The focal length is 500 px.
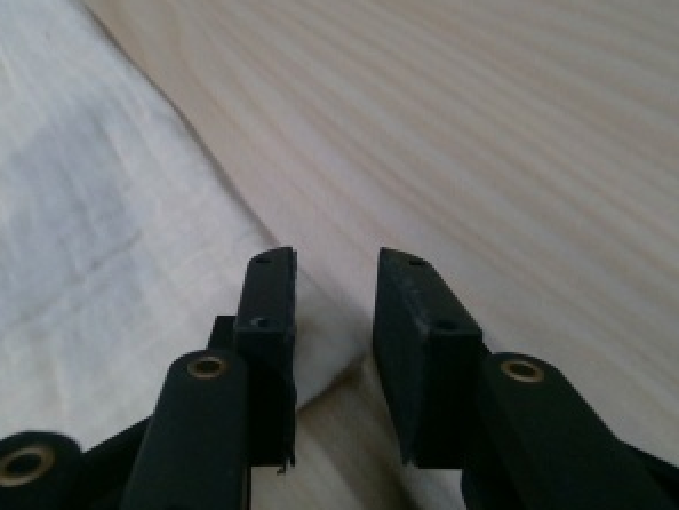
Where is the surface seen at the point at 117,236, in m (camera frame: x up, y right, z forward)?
(0.005, -0.060, 0.128)

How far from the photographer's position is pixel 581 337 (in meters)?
0.117

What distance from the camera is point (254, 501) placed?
99 millimetres

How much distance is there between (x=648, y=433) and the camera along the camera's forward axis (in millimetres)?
108

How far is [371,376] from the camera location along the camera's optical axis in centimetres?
11.2

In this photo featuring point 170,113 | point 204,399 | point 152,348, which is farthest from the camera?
point 170,113

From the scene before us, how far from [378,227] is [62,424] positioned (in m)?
0.086

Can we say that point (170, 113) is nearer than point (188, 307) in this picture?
No

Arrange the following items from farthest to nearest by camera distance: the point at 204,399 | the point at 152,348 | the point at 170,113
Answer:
the point at 170,113, the point at 152,348, the point at 204,399

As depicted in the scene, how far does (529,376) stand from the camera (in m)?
0.070

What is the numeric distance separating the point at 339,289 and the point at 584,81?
0.100m

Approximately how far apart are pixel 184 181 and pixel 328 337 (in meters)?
0.065

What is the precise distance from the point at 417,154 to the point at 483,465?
9.2cm

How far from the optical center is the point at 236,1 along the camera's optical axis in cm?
17.4

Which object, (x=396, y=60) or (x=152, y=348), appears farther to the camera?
(x=396, y=60)

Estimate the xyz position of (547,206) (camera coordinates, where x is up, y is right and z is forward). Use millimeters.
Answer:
(12, 53, 134)

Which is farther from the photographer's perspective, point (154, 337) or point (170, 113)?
point (170, 113)

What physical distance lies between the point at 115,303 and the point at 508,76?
0.131 meters

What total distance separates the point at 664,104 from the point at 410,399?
5.03 inches

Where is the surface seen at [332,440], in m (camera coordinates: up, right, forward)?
(-0.039, -0.002, 0.105)

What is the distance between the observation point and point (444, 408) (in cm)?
7.3

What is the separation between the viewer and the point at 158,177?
137 mm

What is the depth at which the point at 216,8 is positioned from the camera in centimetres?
17.3
